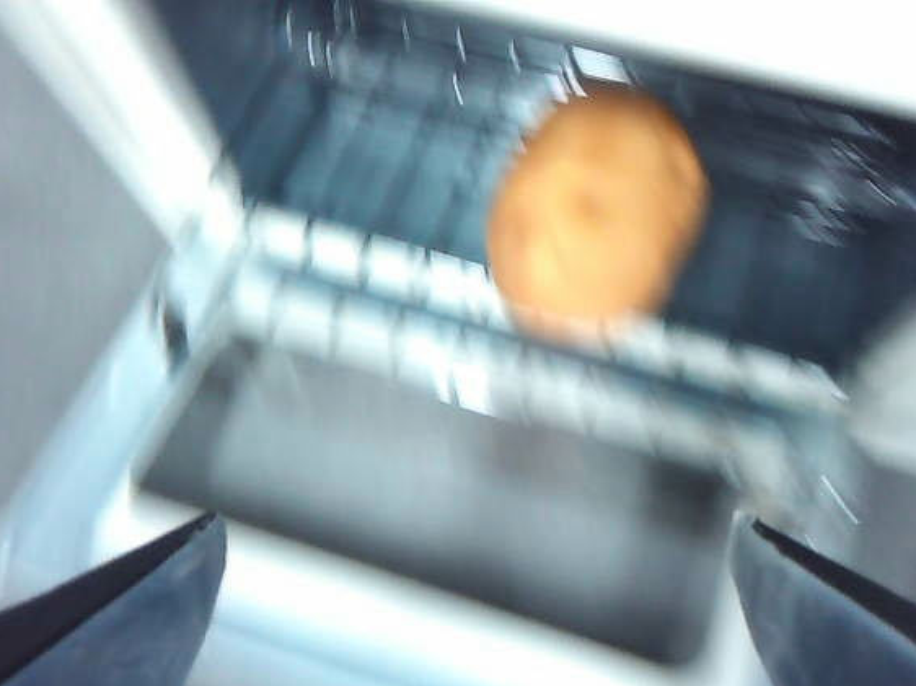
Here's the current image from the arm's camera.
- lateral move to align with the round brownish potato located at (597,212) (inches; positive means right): 1.2
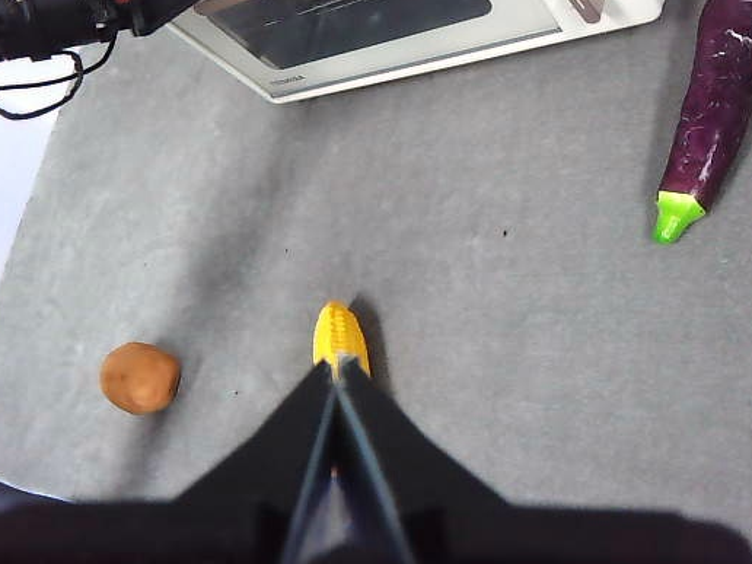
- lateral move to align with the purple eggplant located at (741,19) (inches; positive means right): 9.2
